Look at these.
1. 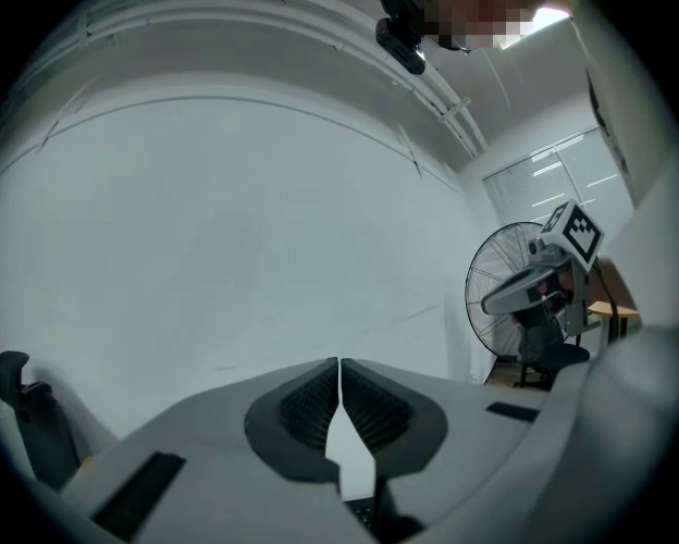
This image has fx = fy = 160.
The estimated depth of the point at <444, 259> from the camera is 100.6 cm.
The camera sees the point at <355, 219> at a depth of 65.8 cm.
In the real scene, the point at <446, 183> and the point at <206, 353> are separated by 222.7 cm, point to point.
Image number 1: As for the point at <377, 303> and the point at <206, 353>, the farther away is the point at <377, 303>.
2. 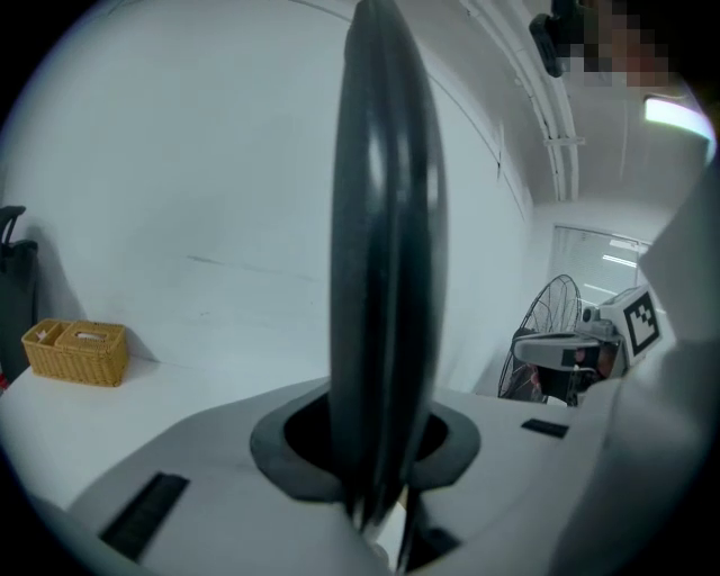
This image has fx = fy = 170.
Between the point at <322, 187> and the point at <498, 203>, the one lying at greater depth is the point at <498, 203>.
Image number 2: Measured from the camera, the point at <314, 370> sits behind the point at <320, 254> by 7.0 cm.
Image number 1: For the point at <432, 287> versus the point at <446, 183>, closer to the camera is the point at <432, 287>.
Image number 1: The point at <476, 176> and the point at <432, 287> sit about 221.6 cm from each other.
